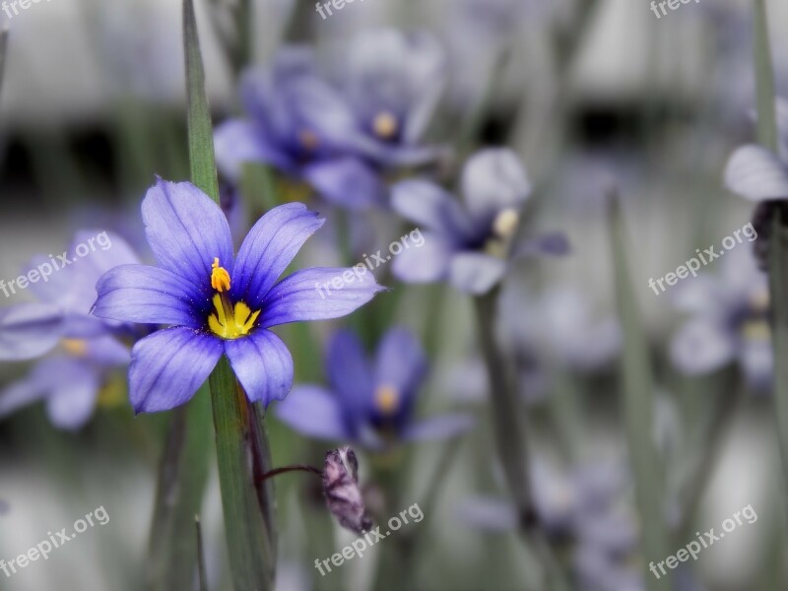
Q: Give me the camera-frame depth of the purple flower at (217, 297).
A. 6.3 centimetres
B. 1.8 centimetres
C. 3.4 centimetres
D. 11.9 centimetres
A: D.
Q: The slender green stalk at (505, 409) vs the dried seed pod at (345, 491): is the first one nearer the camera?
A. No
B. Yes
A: A.
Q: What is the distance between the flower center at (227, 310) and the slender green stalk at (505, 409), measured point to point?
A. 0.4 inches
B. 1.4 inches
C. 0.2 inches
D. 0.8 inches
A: B.
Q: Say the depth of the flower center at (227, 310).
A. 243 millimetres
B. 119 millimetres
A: B.
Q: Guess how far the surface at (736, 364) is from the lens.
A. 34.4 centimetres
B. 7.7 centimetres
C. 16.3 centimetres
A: C.
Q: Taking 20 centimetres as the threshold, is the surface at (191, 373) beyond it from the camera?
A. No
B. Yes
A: A.
